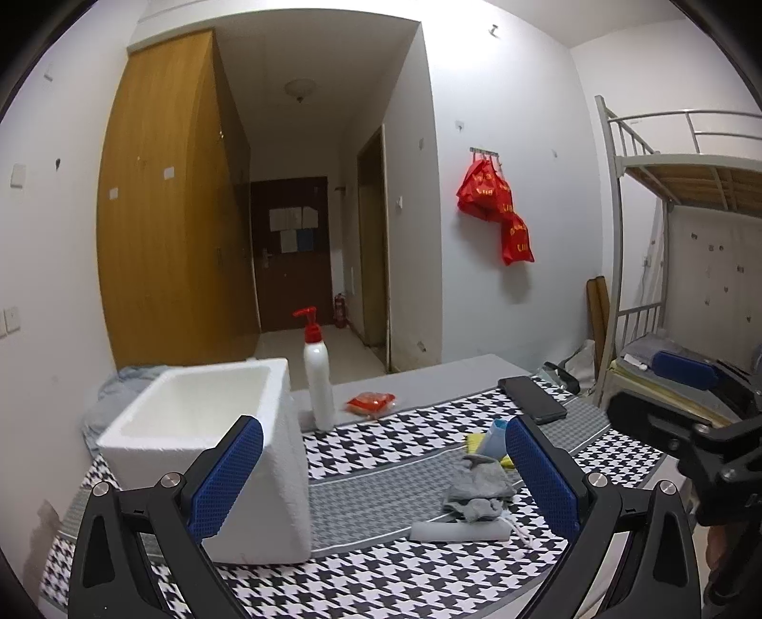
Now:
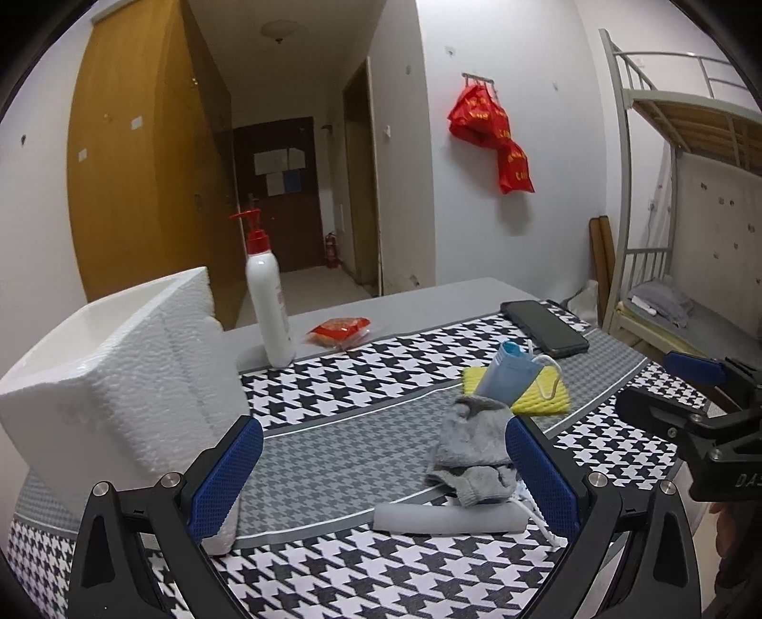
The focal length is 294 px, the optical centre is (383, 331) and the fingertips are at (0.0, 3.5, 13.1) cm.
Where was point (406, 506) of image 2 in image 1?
[431, 523]
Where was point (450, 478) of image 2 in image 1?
[459, 507]
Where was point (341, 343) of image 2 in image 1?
[374, 414]
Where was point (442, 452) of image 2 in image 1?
[454, 490]
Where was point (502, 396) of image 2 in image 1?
[494, 455]
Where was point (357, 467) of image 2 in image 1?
[395, 502]
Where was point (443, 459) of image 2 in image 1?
[454, 494]
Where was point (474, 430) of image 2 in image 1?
[475, 476]
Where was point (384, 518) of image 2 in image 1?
[417, 532]
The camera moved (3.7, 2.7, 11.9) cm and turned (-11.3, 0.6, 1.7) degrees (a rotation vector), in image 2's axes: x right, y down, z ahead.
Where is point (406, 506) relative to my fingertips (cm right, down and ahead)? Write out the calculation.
Same point in image 1: (431, 523)
Lens distortion: too large to triangulate
Estimated depth ≈ 17.2 cm
Right of the camera ≈ 1.5 cm
Down from the camera ≈ 11.7 cm
Offset = (right, down, depth) - fingertips = (1.5, 11.7, 17.2) - (0.0, 3.5, 13.1) = (1.5, 8.2, 4.1) cm
Would closing now pinch that exact spot? no
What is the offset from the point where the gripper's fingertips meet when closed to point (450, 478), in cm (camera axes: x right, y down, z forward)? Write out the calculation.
Same point in image 1: (459, 507)
Lens distortion: too large to triangulate
Estimated depth ≈ 19.2 cm
Right of the camera ≈ 5.0 cm
Down from the camera ≈ 10.7 cm
Offset = (right, down, depth) - fingertips = (5.0, 10.7, 19.2) - (0.0, 3.5, 13.1) = (5.0, 7.2, 6.1) cm
Would closing now pinch that exact spot? no
